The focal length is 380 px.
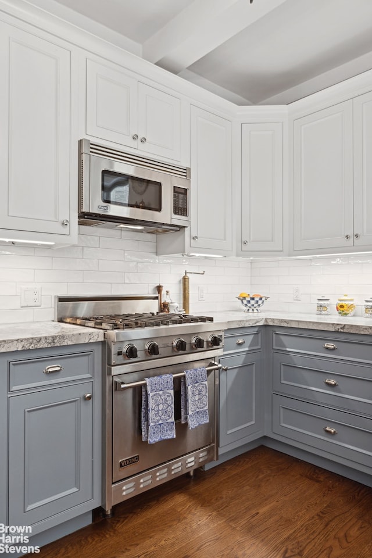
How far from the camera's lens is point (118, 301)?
265 cm

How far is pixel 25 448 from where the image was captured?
165cm

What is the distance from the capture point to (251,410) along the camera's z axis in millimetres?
2709

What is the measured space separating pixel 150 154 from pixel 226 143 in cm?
80

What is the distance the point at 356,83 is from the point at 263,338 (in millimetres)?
1891

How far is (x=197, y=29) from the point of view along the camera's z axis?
2.33m

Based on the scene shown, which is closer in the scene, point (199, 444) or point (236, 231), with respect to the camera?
point (199, 444)

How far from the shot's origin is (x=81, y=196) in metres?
2.13

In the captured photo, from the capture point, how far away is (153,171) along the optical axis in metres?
2.46

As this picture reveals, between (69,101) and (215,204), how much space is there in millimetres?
1242

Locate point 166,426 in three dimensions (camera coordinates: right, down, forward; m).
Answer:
(-0.10, 0.78, 2.04)

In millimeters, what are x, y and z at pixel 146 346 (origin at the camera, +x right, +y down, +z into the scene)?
(-210, 354, 2020)

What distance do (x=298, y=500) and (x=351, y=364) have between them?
0.83 m

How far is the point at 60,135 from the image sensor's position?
6.78 feet

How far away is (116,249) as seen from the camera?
2684mm

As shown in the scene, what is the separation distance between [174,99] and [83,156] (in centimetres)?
87

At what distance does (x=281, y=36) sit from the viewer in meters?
2.67

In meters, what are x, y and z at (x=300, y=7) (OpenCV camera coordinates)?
(0.72, -1.70, 2.39)

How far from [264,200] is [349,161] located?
2.22 feet

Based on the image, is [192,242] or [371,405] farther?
[192,242]

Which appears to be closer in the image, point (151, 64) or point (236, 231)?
point (151, 64)
